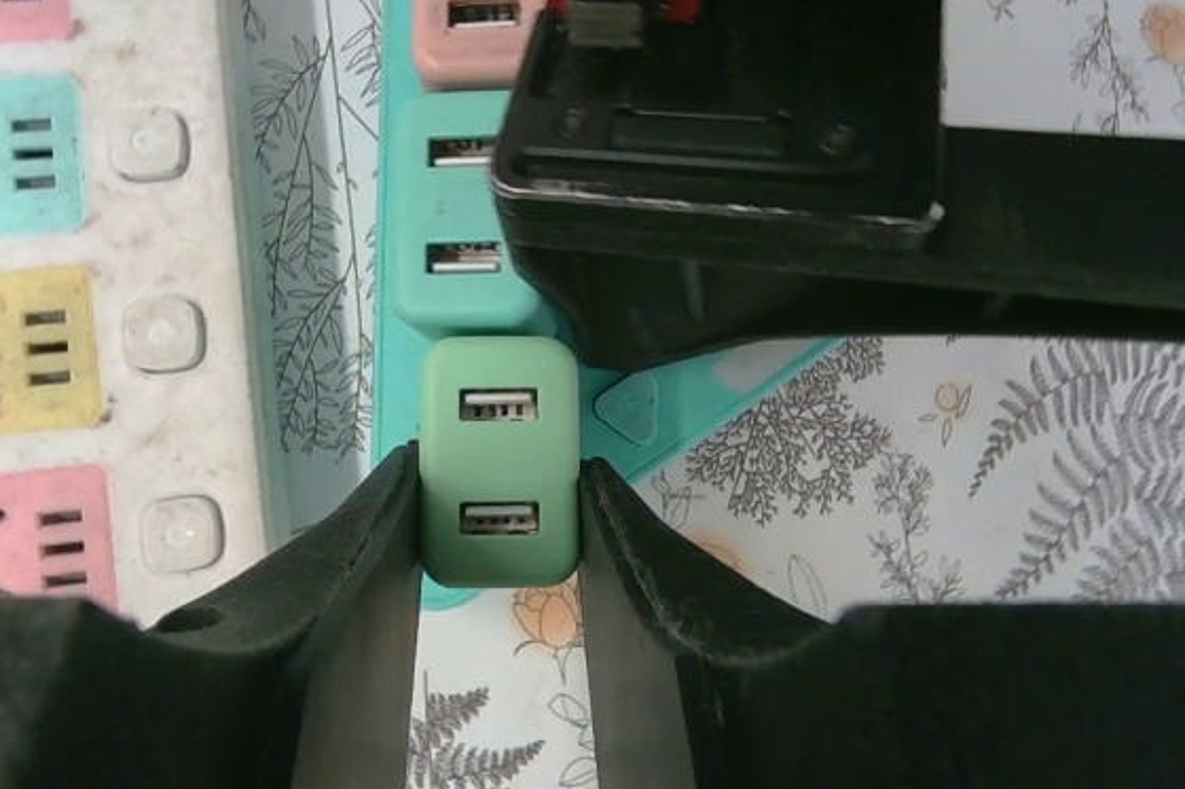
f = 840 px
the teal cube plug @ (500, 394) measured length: 3.9 centimeters
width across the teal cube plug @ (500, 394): 2.5 centimeters
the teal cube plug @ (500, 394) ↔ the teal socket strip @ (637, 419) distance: 5.2 centimeters
